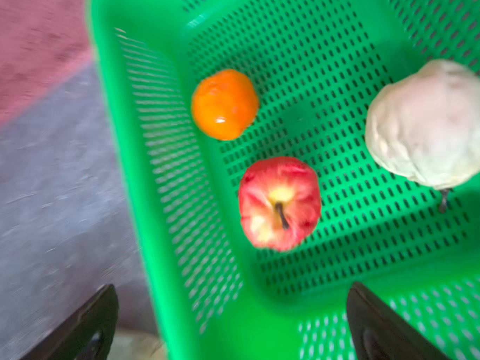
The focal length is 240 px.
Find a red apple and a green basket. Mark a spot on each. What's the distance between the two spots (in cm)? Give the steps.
Red apple: pixel (280, 200), depth ≈ 16.4 cm
Green basket: pixel (327, 29), depth ≈ 23.1 cm
Difference across the image ≈ 16.0 cm
Depth difference = 23.1 − 16.4 = 6.7 cm
Straight-line distance = √(difference across the image² + depth difference²) = √(16.0² + 6.7²) = 17.3 cm
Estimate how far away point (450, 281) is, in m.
0.170
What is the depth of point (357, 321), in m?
0.085
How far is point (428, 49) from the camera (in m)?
0.182
